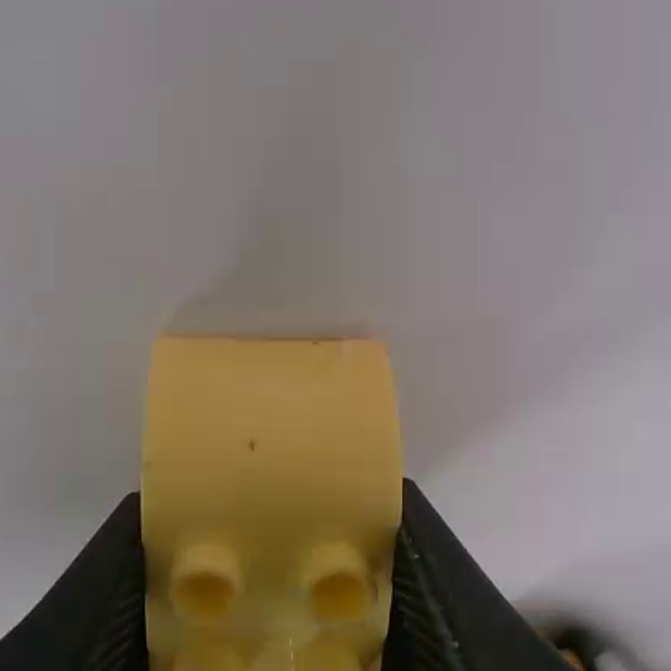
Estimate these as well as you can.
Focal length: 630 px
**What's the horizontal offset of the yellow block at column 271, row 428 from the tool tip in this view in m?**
0.002 meters right

